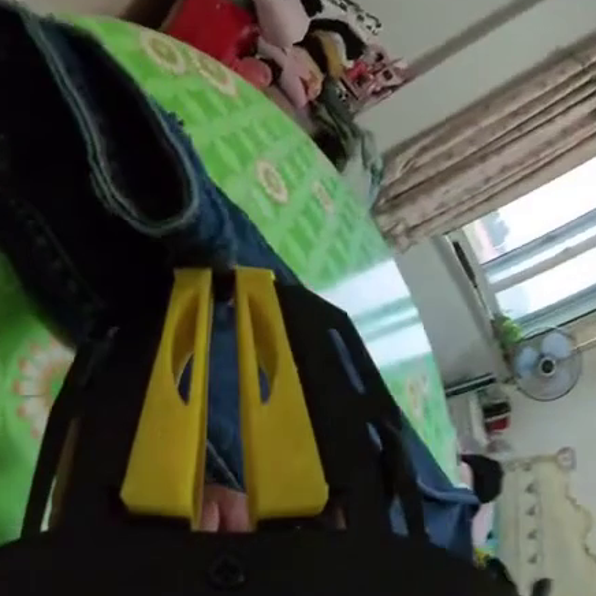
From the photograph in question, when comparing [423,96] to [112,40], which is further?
[423,96]

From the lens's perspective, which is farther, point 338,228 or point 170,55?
point 338,228

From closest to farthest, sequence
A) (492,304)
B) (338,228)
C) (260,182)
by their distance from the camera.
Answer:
(260,182) < (338,228) < (492,304)

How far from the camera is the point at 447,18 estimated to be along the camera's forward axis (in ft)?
5.184

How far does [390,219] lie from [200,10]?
1.507m

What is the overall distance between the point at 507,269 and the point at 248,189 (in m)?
2.919

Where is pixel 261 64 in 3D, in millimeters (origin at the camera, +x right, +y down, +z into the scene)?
(-88, -752, 1111)

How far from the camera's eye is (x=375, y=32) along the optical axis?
1389 mm

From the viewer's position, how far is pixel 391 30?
1.669 metres

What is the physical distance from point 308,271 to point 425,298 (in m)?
2.324

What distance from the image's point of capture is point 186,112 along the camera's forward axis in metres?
0.407

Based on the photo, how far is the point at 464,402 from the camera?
9.390 ft

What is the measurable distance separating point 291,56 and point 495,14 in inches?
46.45

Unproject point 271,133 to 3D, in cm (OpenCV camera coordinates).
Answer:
(-3.6, -26.9, 59.7)

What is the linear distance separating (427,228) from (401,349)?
1.635 metres

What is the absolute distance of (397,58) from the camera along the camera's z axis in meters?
1.764

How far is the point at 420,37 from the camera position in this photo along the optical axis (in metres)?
1.673

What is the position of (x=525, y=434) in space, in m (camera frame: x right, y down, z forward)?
(1.894, 1.089, 2.821)

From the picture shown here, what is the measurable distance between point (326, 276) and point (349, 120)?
138.9 centimetres

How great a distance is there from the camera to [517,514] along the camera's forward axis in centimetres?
238.6

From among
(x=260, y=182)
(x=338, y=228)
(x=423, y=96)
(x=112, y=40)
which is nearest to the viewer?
(x=112, y=40)

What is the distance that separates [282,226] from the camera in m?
0.486

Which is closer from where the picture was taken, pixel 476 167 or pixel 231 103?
pixel 231 103
